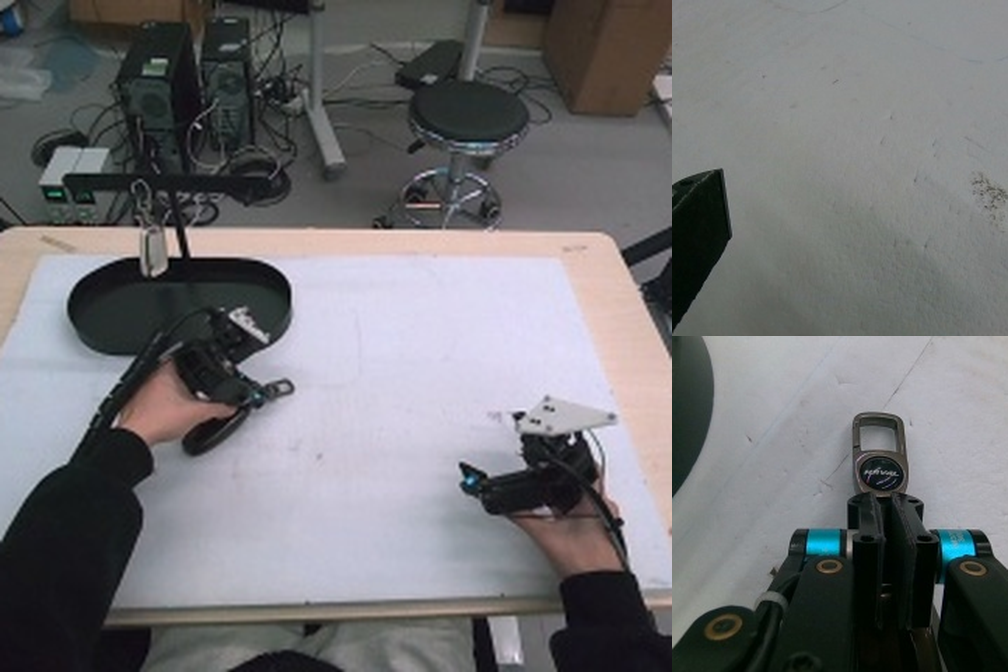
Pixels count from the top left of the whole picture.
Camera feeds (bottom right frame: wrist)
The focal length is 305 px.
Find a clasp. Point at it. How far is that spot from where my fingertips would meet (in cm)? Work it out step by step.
Where the fingertips would meet: pixel (878, 524), depth: about 11.4 cm
Clasp: pixel (878, 461), depth: about 10.1 cm
Ahead = object depth - fingertip depth = 10.1 - 11.4 = -1.3 cm
Right of the fingertips: about -0.1 cm
Down from the fingertips: about -2.2 cm
Distance = sqrt(ahead^2 + right^2 + down^2) = sqrt((-1.3)^2 + (-0.1)^2 + (-2.2)^2) = 2.6 cm
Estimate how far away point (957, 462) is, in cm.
13.2
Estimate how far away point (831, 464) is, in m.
0.130
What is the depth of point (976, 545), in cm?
8.2
